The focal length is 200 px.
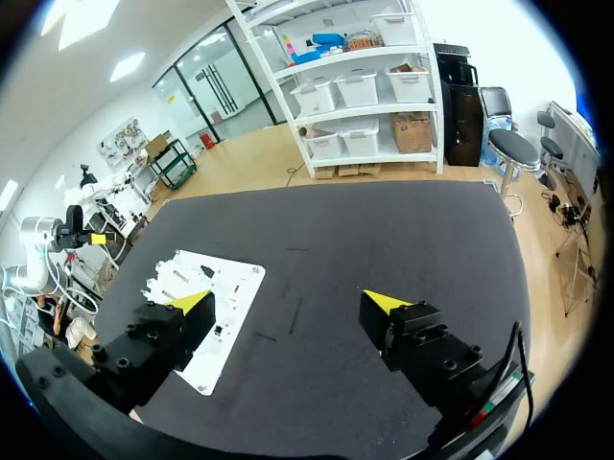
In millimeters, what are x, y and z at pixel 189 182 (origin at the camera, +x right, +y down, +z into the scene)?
(-1675, -655, 2850)

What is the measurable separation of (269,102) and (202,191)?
168.7 centimetres

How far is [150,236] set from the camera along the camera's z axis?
2.182 feet

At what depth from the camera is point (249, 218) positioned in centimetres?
47.9

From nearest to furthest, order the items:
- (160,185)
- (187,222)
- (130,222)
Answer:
(187,222)
(130,222)
(160,185)

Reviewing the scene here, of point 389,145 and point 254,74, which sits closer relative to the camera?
point 389,145

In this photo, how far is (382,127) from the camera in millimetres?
1471

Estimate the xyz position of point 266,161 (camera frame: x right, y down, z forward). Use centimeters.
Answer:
(-33.4, -70.7, 220.4)

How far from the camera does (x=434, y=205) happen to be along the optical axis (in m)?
0.31

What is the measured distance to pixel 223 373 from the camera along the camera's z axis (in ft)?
0.80

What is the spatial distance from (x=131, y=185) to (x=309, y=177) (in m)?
3.28

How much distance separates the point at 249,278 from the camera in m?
0.35

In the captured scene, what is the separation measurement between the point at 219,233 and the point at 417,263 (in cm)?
44.0

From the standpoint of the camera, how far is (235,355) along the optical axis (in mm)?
262

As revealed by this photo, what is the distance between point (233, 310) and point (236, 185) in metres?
1.94

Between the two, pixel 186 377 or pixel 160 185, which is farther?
pixel 160 185

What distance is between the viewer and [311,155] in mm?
1617

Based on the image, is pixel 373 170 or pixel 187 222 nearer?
pixel 187 222

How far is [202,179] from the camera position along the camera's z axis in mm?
2640

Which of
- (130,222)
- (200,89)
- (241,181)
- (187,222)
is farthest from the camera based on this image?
(200,89)

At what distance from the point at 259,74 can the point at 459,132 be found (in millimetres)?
2716

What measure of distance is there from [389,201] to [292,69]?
120.1 centimetres

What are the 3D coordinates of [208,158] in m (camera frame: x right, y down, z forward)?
(-1.541, -1.160, 3.235)
